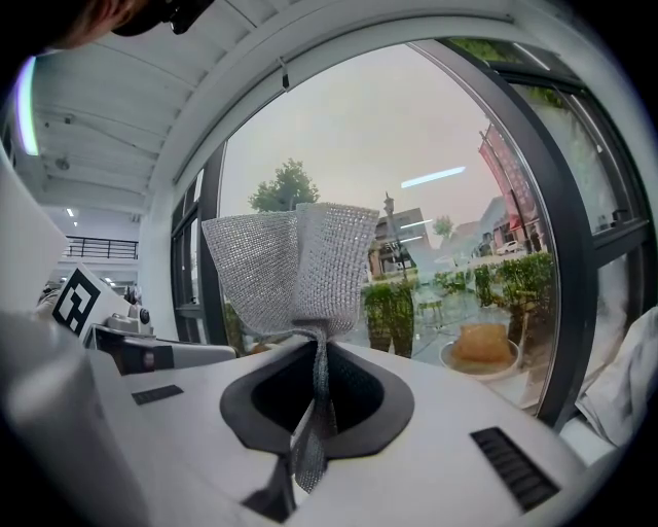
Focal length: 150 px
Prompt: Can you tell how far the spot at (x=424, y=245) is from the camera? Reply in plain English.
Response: Around 468 millimeters.

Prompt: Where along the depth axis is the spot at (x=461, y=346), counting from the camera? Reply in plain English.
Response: Around 374 millimeters.

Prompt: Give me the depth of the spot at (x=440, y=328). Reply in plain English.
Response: I'd say 420 millimeters.

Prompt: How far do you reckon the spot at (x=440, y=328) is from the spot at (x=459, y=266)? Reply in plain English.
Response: About 213 millimeters apart.

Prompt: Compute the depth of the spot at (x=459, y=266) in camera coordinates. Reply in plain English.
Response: I'd say 405 millimeters.

